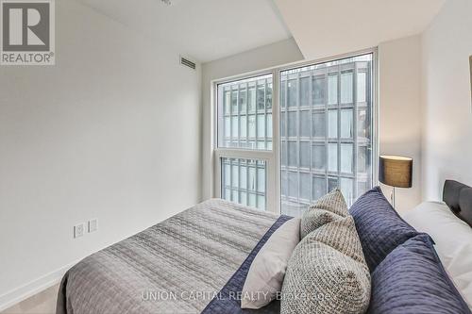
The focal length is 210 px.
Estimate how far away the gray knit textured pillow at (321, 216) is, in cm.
114.6
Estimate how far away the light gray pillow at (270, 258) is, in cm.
88.7
